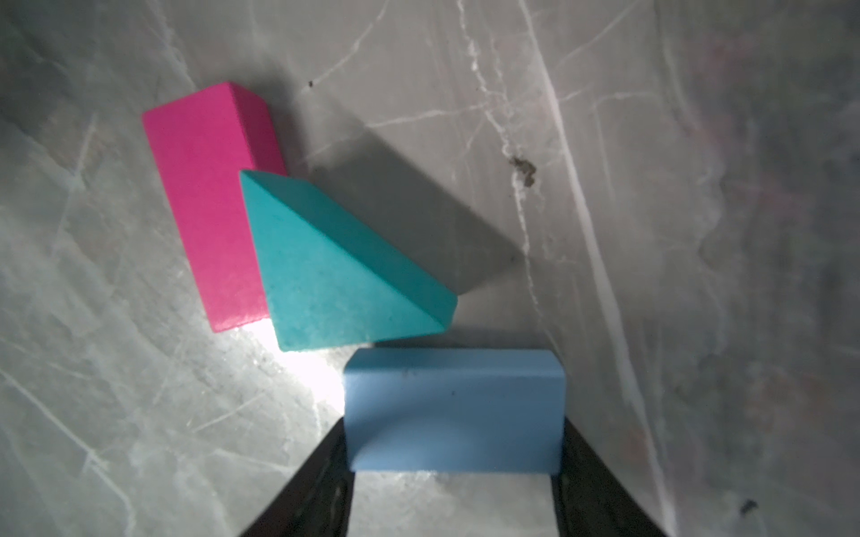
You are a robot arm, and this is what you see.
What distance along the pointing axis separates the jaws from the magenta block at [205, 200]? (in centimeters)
2 centimeters
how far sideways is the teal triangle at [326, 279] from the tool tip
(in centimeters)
Left: 3 centimeters
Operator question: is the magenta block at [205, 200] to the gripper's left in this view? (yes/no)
Yes
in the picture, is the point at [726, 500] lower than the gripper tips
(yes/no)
Yes
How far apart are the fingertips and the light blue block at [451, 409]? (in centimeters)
2 centimeters
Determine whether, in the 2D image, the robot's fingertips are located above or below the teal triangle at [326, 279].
Below
